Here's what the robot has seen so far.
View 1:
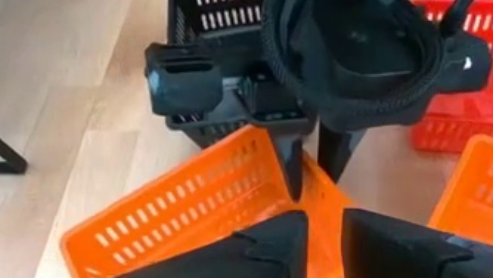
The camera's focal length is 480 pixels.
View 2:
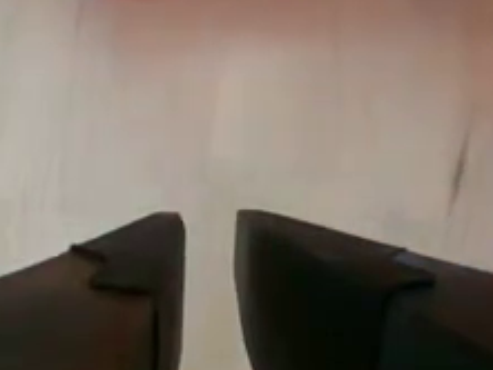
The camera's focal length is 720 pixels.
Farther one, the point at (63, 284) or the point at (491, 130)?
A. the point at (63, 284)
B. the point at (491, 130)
B
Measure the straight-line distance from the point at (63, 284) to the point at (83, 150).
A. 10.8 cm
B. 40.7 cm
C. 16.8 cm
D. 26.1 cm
D
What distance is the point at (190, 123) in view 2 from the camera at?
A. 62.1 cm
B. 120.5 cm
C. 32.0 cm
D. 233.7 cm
C
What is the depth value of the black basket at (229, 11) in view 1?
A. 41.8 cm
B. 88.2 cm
A
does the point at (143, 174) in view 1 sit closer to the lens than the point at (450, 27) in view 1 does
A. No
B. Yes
A
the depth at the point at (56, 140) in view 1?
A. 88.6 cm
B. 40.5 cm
B
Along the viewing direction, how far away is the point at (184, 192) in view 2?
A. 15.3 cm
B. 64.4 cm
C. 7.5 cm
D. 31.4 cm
D
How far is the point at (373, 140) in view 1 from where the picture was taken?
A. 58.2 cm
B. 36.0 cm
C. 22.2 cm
B
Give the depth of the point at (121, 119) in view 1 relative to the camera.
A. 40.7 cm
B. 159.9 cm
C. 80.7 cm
A
